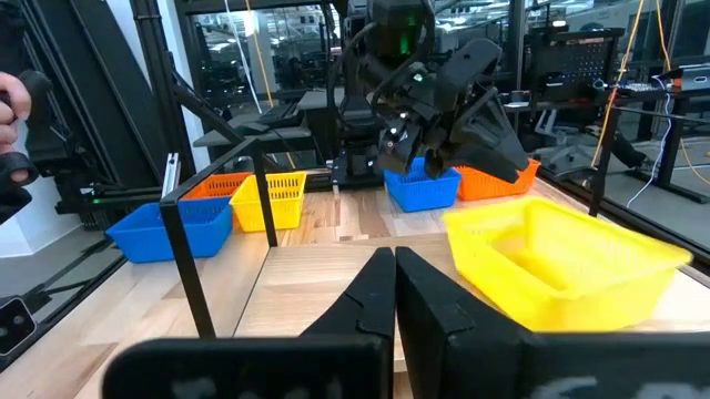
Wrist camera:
1. What is the distance between point [66, 55] and point [637, 102], measured point to point, in cm?
392 cm.
2. At what distance from the camera does point [468, 315] appear, in cm?
7 cm.
3. Please tell me the depth of point [637, 102] as seen from the camera. (Unit: cm)
262 cm.
4. For this image, determine the depth of point [66, 55]. (Unit: cm)
226 cm.
5. Can you tell how far point [551, 61] is from the camera, in cm?
227 cm.
6. So how far away from us is point [275, 140] in this picture, in cm?
113 cm.
7. How far away from the viewer does point [375, 307] sit, in cm?
7 cm.
